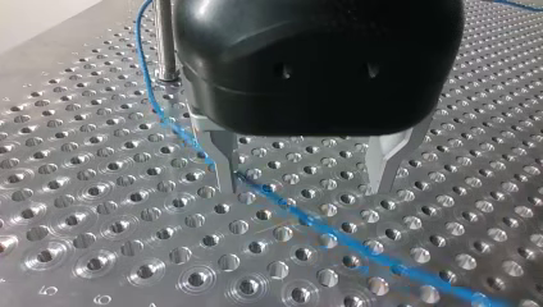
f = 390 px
If I drew a straight line from the spot at pixel [160, 156] to the spot at pixel [114, 19], how long would it be? Give it in centimeters.
Just about 23.9 cm.

Check whether the distance from the camera to the spot at pixel [114, 19] is below 70 cm. (Y/N)
Y

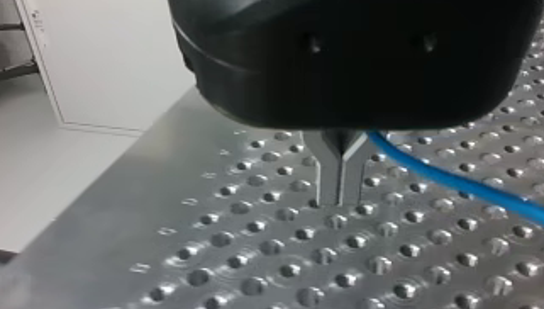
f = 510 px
If I drew a straight line from the spot at pixel [207, 301] to the spot at pixel [294, 228], how long would it be? Give it in centimeters.
Just about 4.6 cm.

Check whether the distance from the camera to the spot at pixel [207, 301] is below 7 cm. (Y/N)
N

